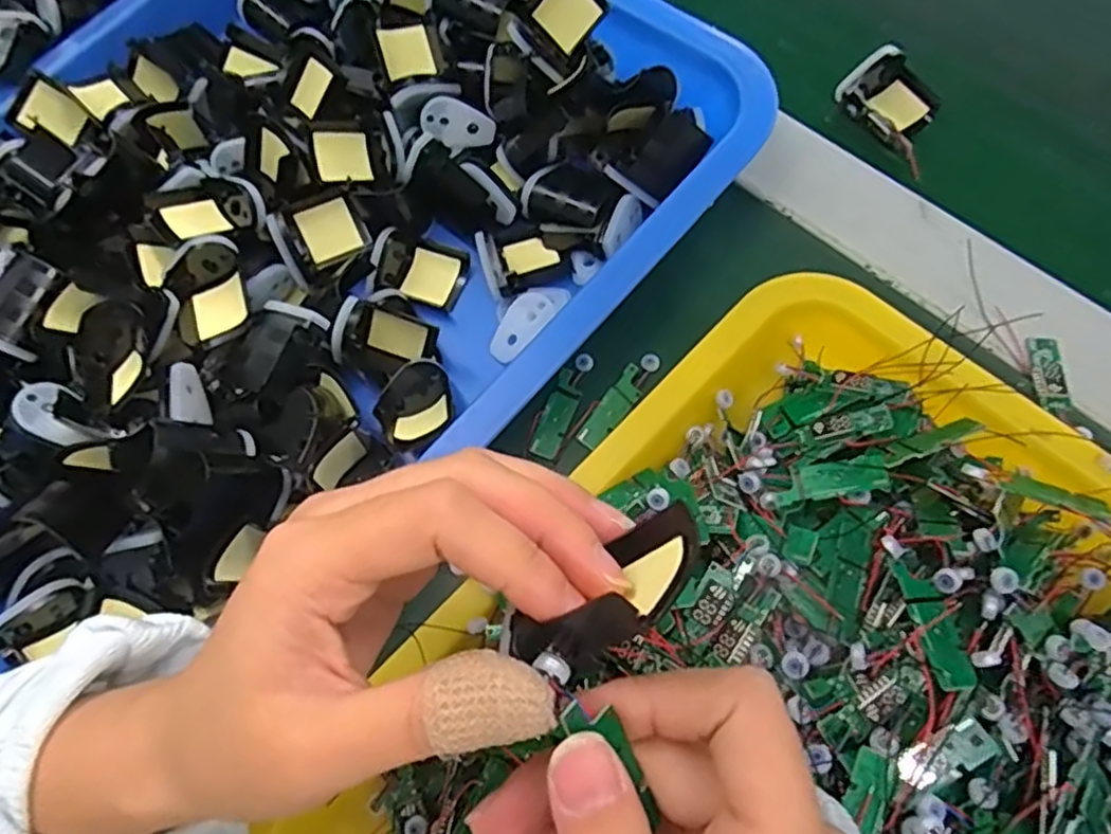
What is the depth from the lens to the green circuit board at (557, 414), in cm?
32.6
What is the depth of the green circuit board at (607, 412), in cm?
32.4
